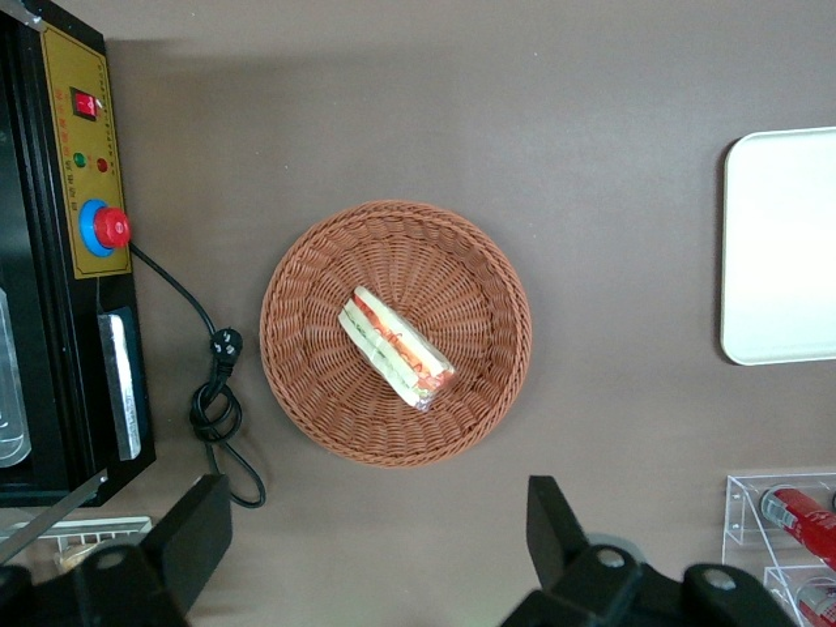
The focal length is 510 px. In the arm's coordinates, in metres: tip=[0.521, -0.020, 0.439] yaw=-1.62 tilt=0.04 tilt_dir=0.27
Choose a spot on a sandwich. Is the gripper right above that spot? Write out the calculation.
Sandwich: pixel (396, 349)
Spot straight below the gripper: (412, 322)
Gap right in the image: about -0.015 m
Gap up in the image: about -0.022 m
Image right, in the arm's axes = (cos(yaw), sin(yaw)) = (cos(-1.62), sin(-1.62)) = (-0.049, -0.999)
Image up, in the arm's axes = (-sin(yaw), cos(yaw)) = (0.999, -0.049)
Move = gap right * image right + gap up * image up = -0.015 * (-0.049, -0.999) + (-0.022) * (0.999, -0.049) = (-0.021, 0.016) m
New position = tip + move = (0.521, -0.020) + (-0.021, 0.016) = (0.500, -0.004) m
Distance to move = sqrt((-0.021)^2 + 0.016^2) = 0.026 m
Lined up (within 0.02 m)? 0.026 >= 0.02, so no
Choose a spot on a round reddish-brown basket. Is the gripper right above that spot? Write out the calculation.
Round reddish-brown basket: pixel (307, 380)
Spot straight below the gripper: (412, 322)
Gap right in the image: about -0.124 m
Gap up in the image: about -0.072 m
Image right, in the arm's axes = (cos(yaw), sin(yaw)) = (cos(-1.62), sin(-1.62)) = (-0.049, -0.999)
Image up, in the arm's axes = (-sin(yaw), cos(yaw)) = (0.999, -0.049)
Move = gap right * image right + gap up * image up = -0.124 * (-0.049, -0.999) + (-0.072) * (0.999, -0.049) = (-0.066, 0.127) m
New position = tip + move = (0.521, -0.020) + (-0.066, 0.127) = (0.455, 0.107) m
Distance to move = sqrt((-0.066)^2 + 0.127^2) = 0.143 m
Lined up (within 0.02 m)? 0.143 >= 0.02, so no
